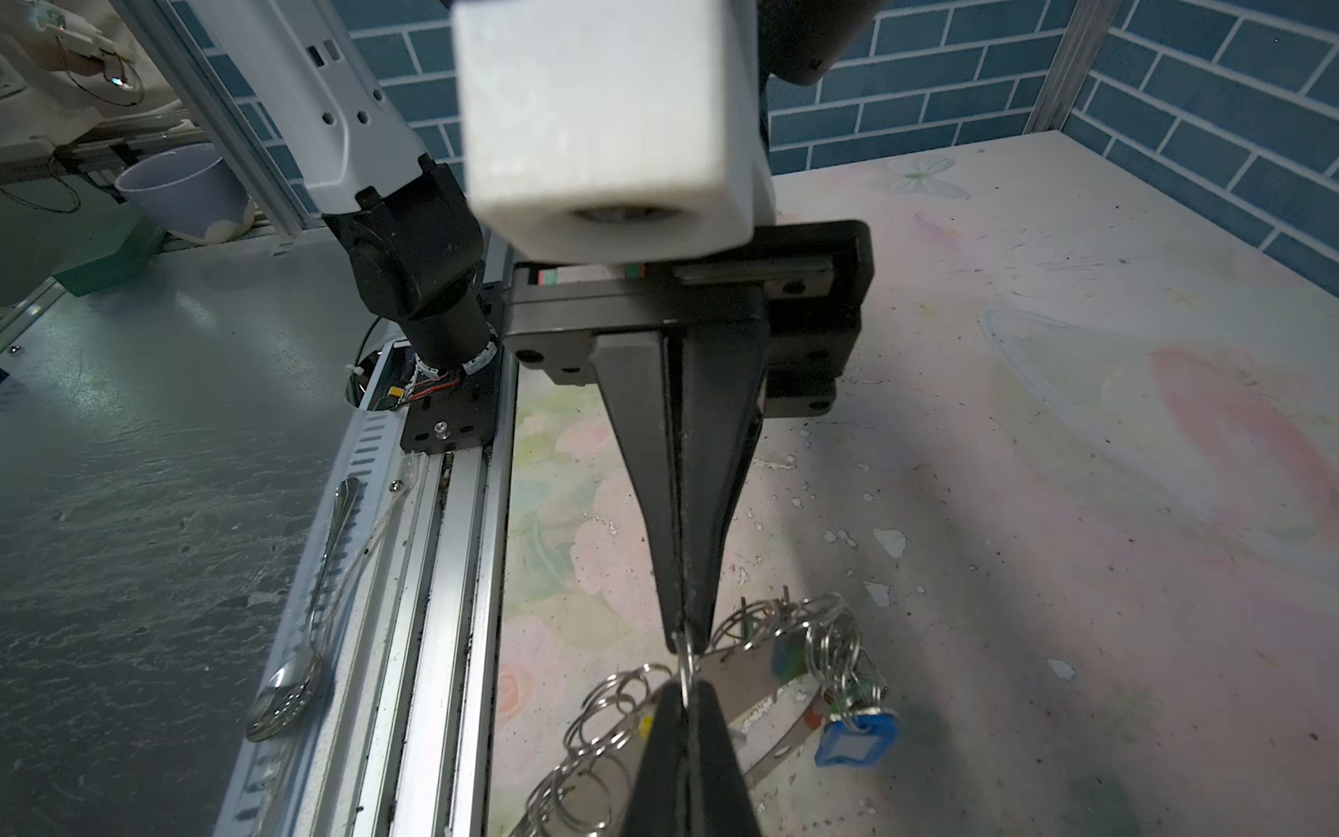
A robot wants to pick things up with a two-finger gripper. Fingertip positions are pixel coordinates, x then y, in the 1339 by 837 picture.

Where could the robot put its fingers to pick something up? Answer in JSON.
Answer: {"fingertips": [[249, 707], [345, 676]]}

